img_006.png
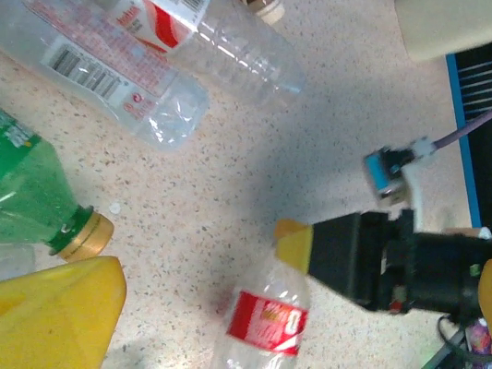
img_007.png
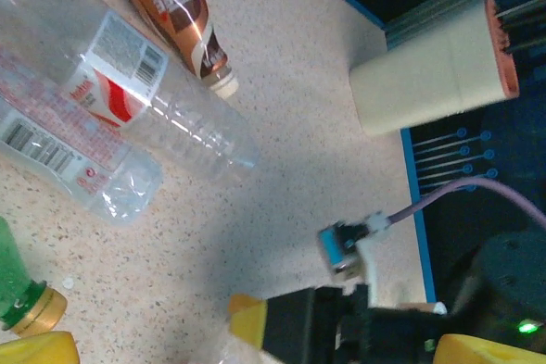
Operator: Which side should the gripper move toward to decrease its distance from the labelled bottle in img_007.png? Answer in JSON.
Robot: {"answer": "left"}
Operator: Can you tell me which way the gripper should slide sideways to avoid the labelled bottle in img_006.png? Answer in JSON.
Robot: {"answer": "right"}
